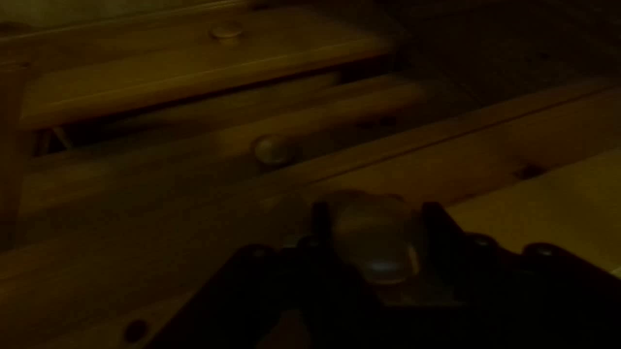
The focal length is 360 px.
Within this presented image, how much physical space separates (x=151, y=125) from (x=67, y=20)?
33.4 centimetres

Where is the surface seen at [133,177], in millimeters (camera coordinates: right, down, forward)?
(-192, 1, 384)

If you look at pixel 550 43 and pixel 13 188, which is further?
pixel 550 43

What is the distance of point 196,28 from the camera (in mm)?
542

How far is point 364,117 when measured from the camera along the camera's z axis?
17.81 inches

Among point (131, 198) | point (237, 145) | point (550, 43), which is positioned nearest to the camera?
point (131, 198)

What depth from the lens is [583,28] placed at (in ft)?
2.103

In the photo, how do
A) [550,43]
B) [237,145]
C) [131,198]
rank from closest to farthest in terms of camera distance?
1. [131,198]
2. [237,145]
3. [550,43]

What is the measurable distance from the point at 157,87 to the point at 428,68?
0.383 m

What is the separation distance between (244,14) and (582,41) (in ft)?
1.884

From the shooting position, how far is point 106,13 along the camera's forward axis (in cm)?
63.7

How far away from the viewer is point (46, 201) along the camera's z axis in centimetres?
36.4

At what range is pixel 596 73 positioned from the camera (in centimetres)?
54.1

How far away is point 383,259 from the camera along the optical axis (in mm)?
152

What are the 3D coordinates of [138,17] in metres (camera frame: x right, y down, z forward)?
(-0.291, -0.268, 0.597)

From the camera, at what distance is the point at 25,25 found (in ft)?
1.974

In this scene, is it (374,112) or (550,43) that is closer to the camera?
(374,112)

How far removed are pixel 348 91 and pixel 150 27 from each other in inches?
12.87

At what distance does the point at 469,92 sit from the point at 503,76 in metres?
0.085

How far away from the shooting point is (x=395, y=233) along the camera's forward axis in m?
0.160

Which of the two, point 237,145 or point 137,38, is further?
point 137,38

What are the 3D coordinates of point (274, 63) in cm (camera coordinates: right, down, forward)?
(-5.2, -15.6, 48.9)

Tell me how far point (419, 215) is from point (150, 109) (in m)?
0.409
